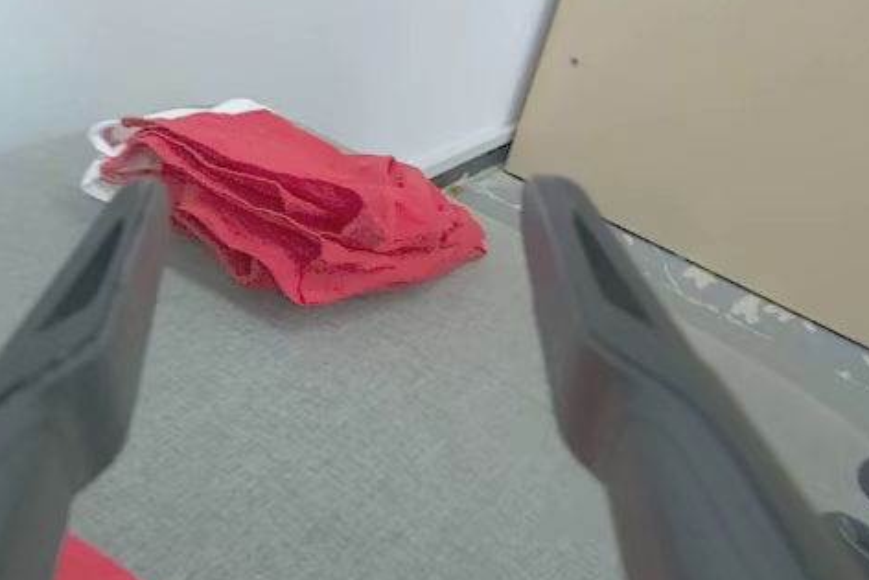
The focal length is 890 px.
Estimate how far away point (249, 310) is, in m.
0.385
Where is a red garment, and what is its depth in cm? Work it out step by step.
Position in the image: (328, 221)
Opposite edges: (128, 148), (450, 270)
Apparent size = sqrt((450 - 128)^2 + (270 - 148)^2) = 344 px
Physical size: about 16.2 cm
Distance = focal length * physical size / apparent size = 890 * 16.2 / 344 = 41.9 cm
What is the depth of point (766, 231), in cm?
138.7
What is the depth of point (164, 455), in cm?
29.9
